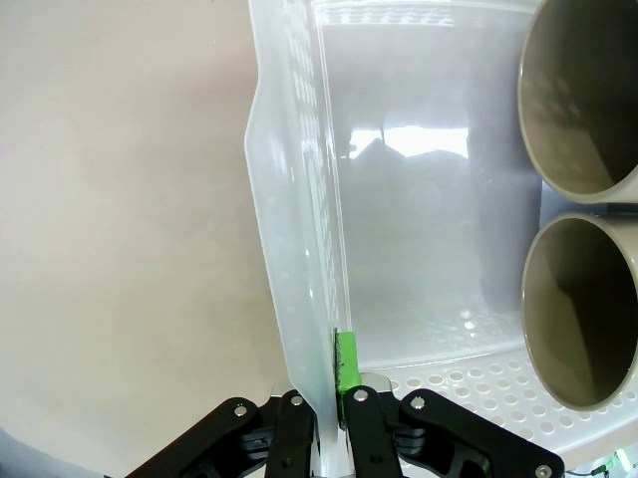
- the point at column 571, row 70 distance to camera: 0.123 metres.
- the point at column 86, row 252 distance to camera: 0.177 metres.
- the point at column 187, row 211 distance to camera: 0.166 metres.
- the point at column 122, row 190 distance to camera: 0.164 metres.
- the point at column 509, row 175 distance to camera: 0.155 metres.
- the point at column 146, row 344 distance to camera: 0.196 metres.
